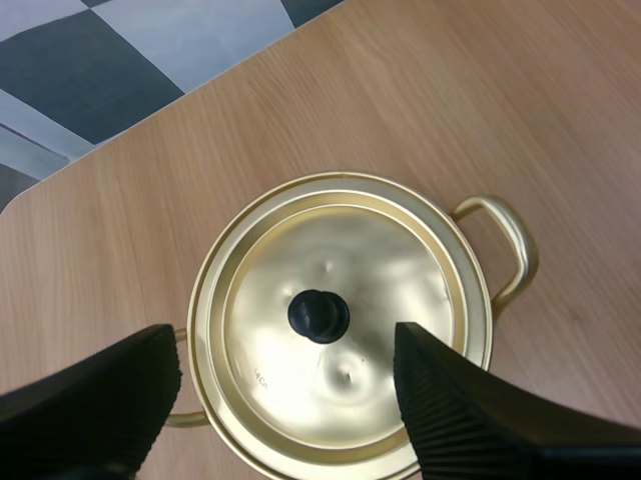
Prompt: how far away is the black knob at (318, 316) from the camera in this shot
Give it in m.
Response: 0.182 m.

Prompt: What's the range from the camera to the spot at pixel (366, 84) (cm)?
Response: 33.4 cm.

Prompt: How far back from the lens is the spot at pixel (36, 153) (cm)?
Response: 47.9 cm.

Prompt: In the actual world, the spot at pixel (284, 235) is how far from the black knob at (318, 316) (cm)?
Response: 7.9 cm.

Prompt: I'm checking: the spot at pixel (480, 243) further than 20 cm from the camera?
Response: Yes.

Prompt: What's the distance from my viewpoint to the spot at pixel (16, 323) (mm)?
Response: 382 mm.

